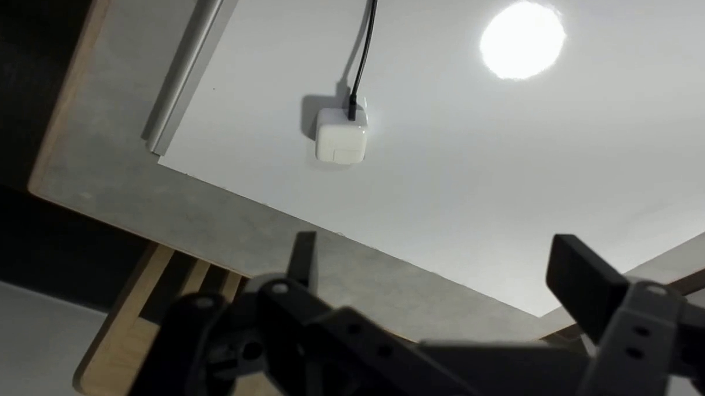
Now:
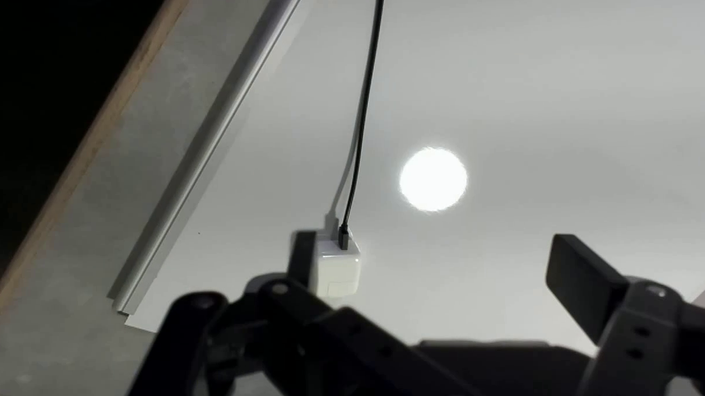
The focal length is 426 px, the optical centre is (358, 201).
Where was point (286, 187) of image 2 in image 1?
[297, 50]
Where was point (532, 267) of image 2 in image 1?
[554, 159]
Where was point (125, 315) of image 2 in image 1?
[157, 155]
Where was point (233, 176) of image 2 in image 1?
[244, 34]
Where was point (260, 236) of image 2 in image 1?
[273, 97]
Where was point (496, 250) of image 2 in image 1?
[516, 137]
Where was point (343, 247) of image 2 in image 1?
[351, 118]
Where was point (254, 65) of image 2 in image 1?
out of view
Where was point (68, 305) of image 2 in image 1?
[110, 141]
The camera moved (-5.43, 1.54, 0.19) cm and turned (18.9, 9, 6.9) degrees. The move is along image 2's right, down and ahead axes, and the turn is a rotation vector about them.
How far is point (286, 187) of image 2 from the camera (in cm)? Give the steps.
Match in image 1: (297, 50)
Lens distortion: small
With the camera's turn undone = (297, 50) rotated by (-18.9, -9, -6.9) degrees = (222, 206)
Disparity in x = 222 - 286 = -64 px
Pixels from centre = 222 - 358 = -136 px
Depth = (focal length · move right - pixels from centre · move ahead) / disparity = (426 · (-5.43) - (-136) · 0.19) / (-64) = (-2313.18 - (-25.84)) / (-64) = -2287.34 / (-64) = 35.7 cm
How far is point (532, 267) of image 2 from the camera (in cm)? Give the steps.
Match in image 1: (554, 159)
Lens distortion: small
With the camera's turn undone = (554, 159) rotated by (-18.9, -9, -6.9) degrees = (482, 281)
Disparity in x = 482 - 532 = -50 px
Pixels from centre = 482 - 358 = 124 px
Depth = (focal length · move right - pixels from centre · move ahead) / disparity = (426 · (-5.43) - 124 · 0.19) / (-50) = (-2313.18 - 23.56) / (-50) = -2336.74 / (-50) = 46.7 cm
